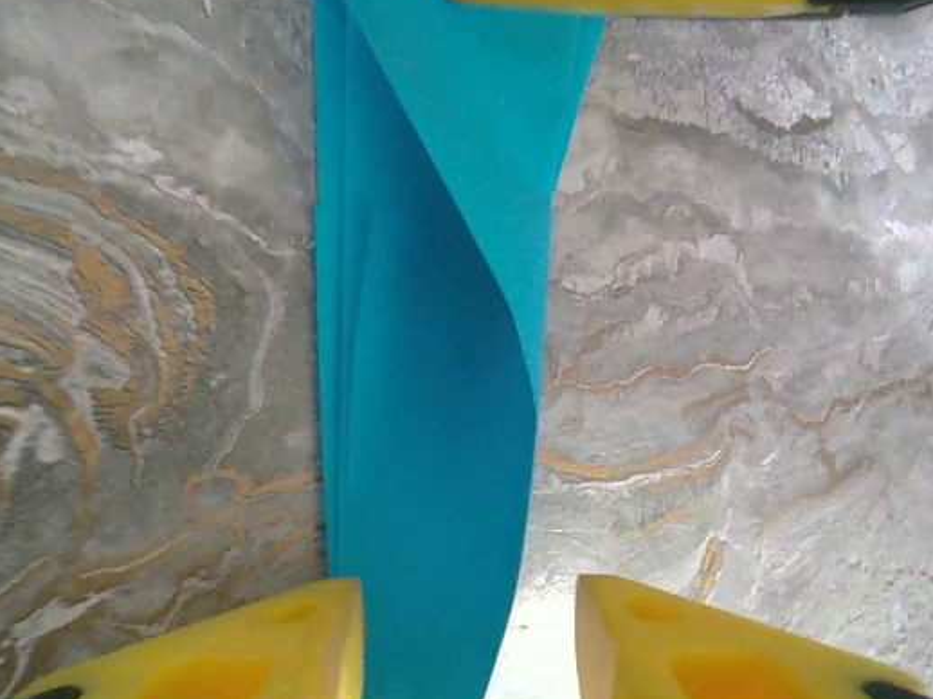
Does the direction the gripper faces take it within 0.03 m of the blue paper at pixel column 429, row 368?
Yes.
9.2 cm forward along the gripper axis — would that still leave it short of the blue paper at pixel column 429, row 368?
No.
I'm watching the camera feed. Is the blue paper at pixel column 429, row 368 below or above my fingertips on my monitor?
Above.
